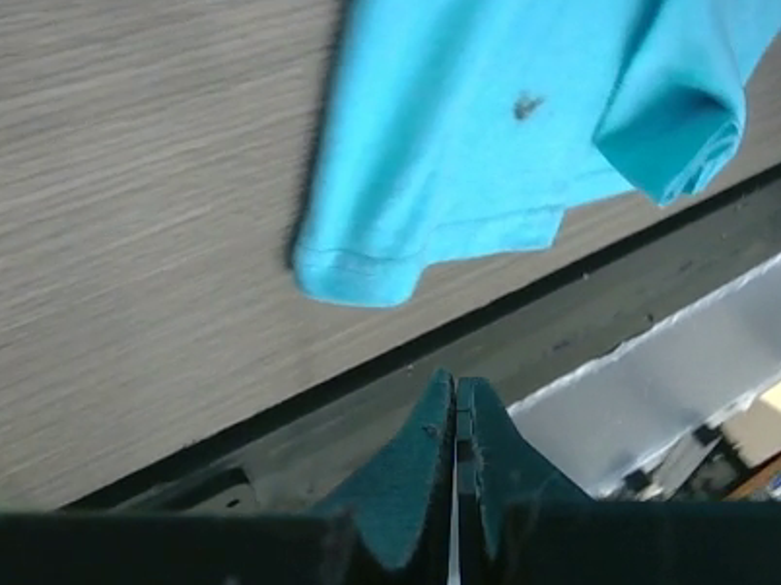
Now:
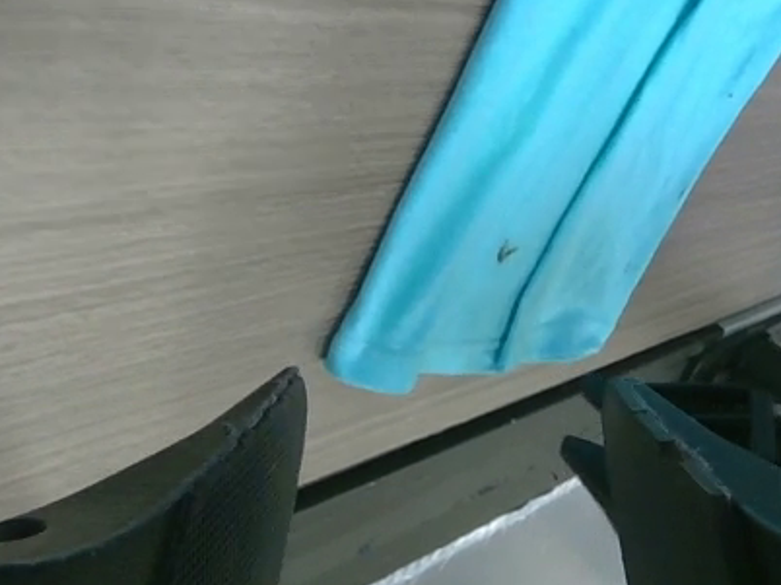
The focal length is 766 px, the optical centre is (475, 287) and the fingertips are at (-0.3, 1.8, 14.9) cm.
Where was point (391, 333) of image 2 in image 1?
[367, 237]
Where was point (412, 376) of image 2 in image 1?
[411, 276]
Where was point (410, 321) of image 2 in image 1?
[391, 220]
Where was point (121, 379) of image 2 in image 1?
[12, 344]
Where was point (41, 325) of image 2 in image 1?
out of view
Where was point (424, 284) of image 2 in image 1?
[400, 174]
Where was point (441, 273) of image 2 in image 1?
[424, 155]
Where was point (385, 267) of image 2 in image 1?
[338, 162]
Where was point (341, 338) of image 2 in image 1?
[301, 250]
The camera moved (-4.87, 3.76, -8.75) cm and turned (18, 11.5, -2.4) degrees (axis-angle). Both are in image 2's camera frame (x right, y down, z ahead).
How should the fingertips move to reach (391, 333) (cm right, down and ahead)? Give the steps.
In image 1: (367, 237)
Lens distortion: small
With the camera's turn undone = (367, 237) rotated by (-18, -11.5, 2.4) degrees = (193, 478)
Parallax in x = 193 − 391 = -198 px
Pixels from centre = 193 − 475 = -282 px
Depth = (focal length × move right − pixels from centre × move ahead) / parallax = (766 × (-4.87) − (-282) × (-8.75)) / (-198) = (-3730.42 − 2467.5) / (-198) = -6197.92 / (-198) = 31.3 cm
Right of the camera = (x − centre x) × depth / focal length = (391 − 475) × 31.3 / 766 = -3.4 cm
Down from the camera = (y − centre y) × depth / focal length = (333 − 287) × 31.3 / 766 = 1.9 cm
From the fingertips = (right, down, depth) − fingertips = (-3.4, 1.9, 31.3) − (-0.3, 1.8, 14.9) = (-3.1, 0.1, 16.4) cm
Between the fingers? no
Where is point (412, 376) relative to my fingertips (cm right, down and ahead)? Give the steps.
In image 1: (411, 276)
Lens distortion: small
With the camera's turn undone = (411, 276) rotated by (-18, -11.5, 2.4) degrees = (238, 523)
Parallax in x = 238 − 412 = -174 px
Pixels from centre = 238 − 475 = -237 px
Depth = (focal length × move right − pixels from centre × move ahead) / parallax = (766 × (-4.87) − (-237) × (-8.75)) / (-174) = (-3730.42 − 2073.75) / (-174) = -5804.17 / (-174) = 33.4 cm
Right of the camera = (x − centre x) × depth / focal length = (412 − 475) × 33.4 / 766 = -2.7 cm
Down from the camera = (y − centre y) × depth / focal length = (376 − 287) × 33.4 / 766 = 3.9 cm
From the fingertips = (right, down, depth) − fingertips = (-2.7, 3.9, 33.4) − (-0.3, 1.8, 14.9) = (-2.4, 2.1, 18.5) cm
Between the fingers? no
